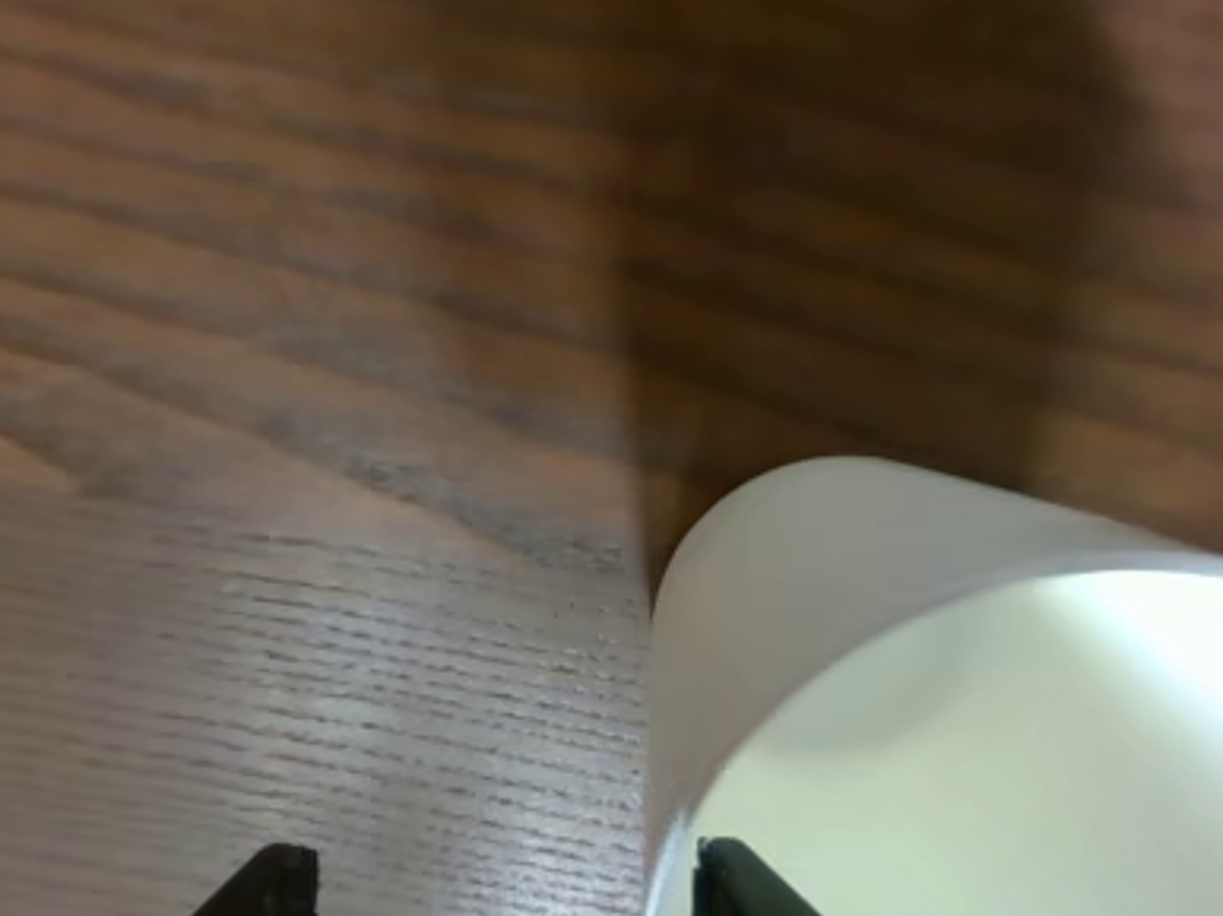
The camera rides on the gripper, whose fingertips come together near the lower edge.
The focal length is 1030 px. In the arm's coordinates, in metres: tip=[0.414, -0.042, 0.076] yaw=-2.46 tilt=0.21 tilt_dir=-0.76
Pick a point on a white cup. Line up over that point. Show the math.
White cup: at (1202, 860)
Going straight down, the gripper lands at: (489, 609)
Offset right in the image ~ 0.086 m
Offset up in the image ~ -0.011 m
Image right, in the arm's axes = (cos(yaw), sin(yaw)) = (cos(-2.46), sin(-2.46)) = (-0.777, -0.630)
Image up, in the arm's axes = (-sin(yaw), cos(yaw)) = (0.630, -0.777)
Move = offset right * image right + offset up * image up = 0.086 * (-0.777, -0.630) + (-0.011) * (0.630, -0.777) = (-0.074, -0.046) m
Target = tip + move = (0.414, -0.042) + (-0.074, -0.046) = (0.340, -0.088) m
Length of the move = sqrt((-0.074)**2 + (-0.046)**2) = 0.087 m
Already lined up (within 0.02 m)? 0.087 >= 0.02, so no
